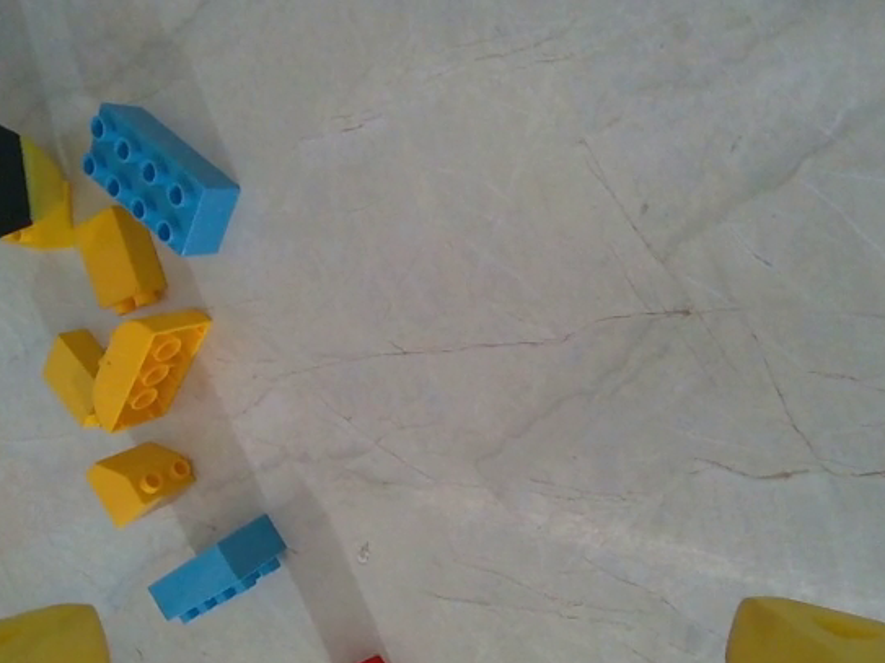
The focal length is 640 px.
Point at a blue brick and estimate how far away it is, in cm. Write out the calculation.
Position in the image: (171, 188)
Opposite edges: (90, 124), (224, 232)
Span in pixels = √((224 - 90)² + (232 - 124)²) = 172 px
Physical span ≈ 6.8 cm
Depth = focal length × physical span / span in pixels = 640 × 6.8 / 172 = 25.3 cm
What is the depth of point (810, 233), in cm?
16.3
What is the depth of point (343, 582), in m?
0.28
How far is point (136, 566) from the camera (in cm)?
35.8
